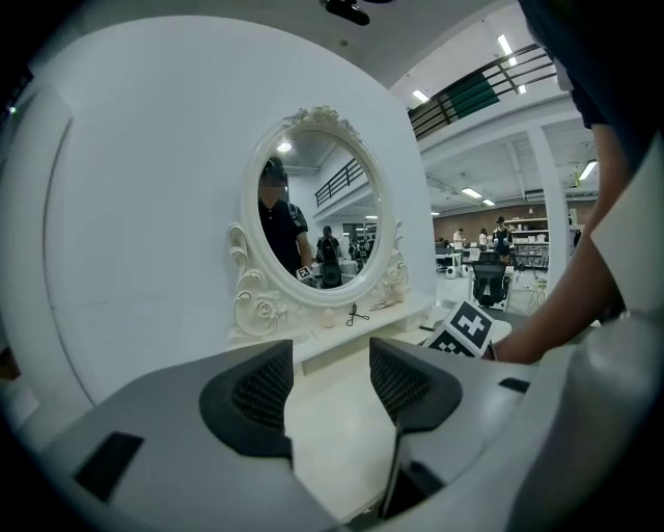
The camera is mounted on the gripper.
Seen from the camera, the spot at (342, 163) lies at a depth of 54.8 centimetres.
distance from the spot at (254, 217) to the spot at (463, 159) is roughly 398.6 centimetres
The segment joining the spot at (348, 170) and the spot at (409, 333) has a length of 65.5 centimetres.
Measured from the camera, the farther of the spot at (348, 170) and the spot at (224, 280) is the spot at (348, 170).
